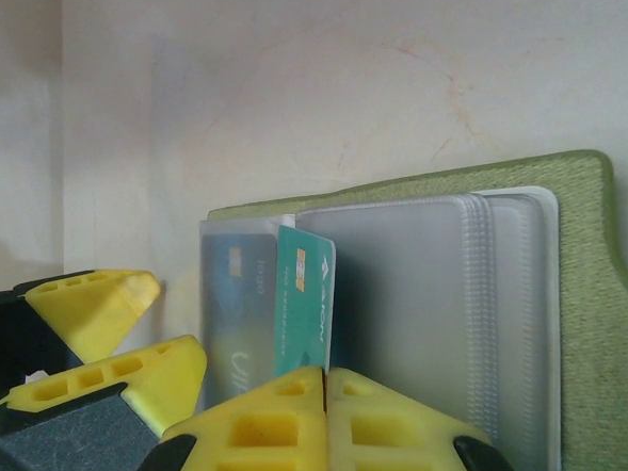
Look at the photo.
**Question:** Farther one, the teal card seen at (304,299) or the blue-grey card seen at (235,305)?
**Answer:** The blue-grey card

**Question:** Which of the two, pixel (312,68) or pixel (266,106), is further from the camera?
**Answer:** Pixel (266,106)

**Question:** What's the depth to pixel (352,131)? Roughly is fine.
**Answer:** Approximately 119 millimeters

**Question:** Which lies at the greater depth: pixel (511,310) or pixel (309,290)?
**Answer:** Pixel (309,290)

**Question:** Can you measure the teal card seen at (304,299) to the blue-grey card seen at (235,305)? Roughly is fine.
**Answer:** Approximately 54 millimeters

**Question:** How far is pixel (506,398) from where the picture was taken? Roughly is fine.
**Answer:** Approximately 75 millimeters

**Question:** i need the depth for pixel (615,310)
Roughly is fine.
**Answer:** Approximately 66 millimeters

**Question:** Length of the straight line joining pixel (511,310) and pixel (506,398)? Roughly is fine.
**Answer:** Approximately 16 millimeters

